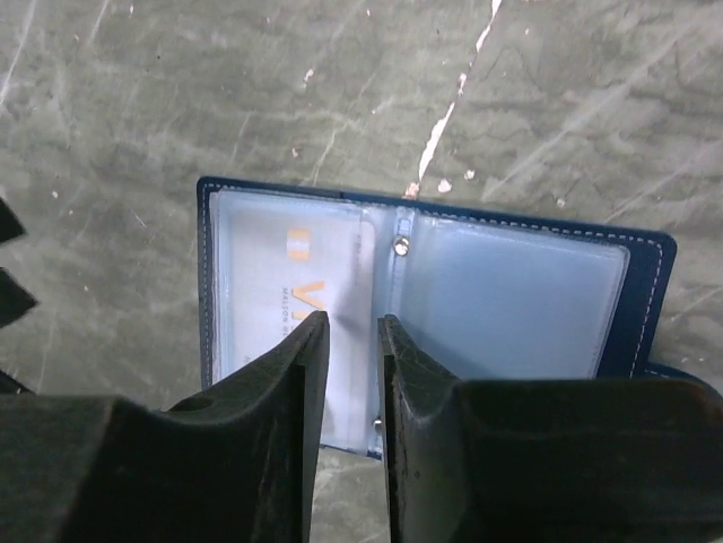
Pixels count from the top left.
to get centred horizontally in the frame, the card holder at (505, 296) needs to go left.
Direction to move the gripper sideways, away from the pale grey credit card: right.
